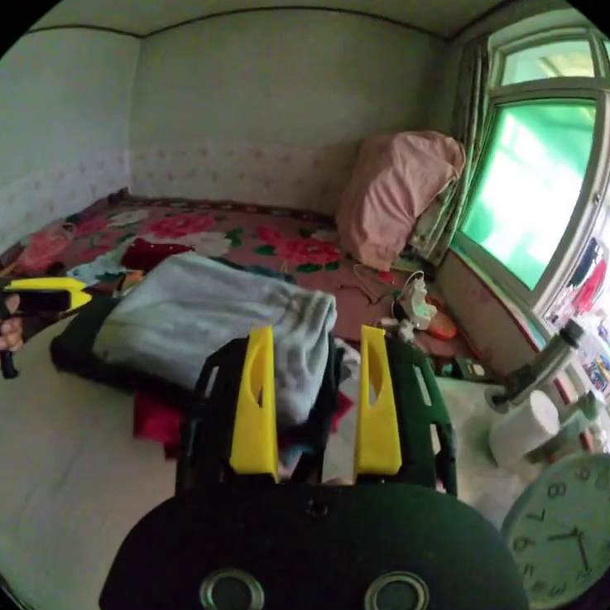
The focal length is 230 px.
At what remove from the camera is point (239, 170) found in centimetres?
180.0

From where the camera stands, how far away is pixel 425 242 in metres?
1.359

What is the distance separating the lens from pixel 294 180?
1.841 m

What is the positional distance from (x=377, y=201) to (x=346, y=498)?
1.471 meters

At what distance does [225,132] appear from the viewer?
1.622 m

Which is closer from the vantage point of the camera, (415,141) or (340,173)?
(415,141)

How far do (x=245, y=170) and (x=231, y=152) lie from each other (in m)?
0.206

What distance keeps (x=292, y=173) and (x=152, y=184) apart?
1.345 metres

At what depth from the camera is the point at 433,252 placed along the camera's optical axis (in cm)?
139.0

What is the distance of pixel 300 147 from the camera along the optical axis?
168.7 centimetres

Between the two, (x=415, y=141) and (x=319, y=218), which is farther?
(x=319, y=218)

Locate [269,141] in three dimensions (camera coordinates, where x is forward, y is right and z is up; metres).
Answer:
(1.666, -0.299, 1.349)

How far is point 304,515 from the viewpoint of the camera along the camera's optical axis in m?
0.039

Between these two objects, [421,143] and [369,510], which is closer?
[369,510]

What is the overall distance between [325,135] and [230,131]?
0.780 meters

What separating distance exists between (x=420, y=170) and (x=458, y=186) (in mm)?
329

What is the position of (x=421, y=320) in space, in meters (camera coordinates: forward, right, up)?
(0.967, 0.524, -0.061)

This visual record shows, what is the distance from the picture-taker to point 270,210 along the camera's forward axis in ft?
6.325

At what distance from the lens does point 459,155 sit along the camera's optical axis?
1167 mm

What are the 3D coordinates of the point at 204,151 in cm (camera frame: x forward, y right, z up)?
(170.2, -86.7, 135.0)

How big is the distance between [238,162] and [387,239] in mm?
1398

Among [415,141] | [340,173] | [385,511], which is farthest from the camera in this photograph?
[340,173]

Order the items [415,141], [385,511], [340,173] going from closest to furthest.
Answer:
[385,511] → [415,141] → [340,173]
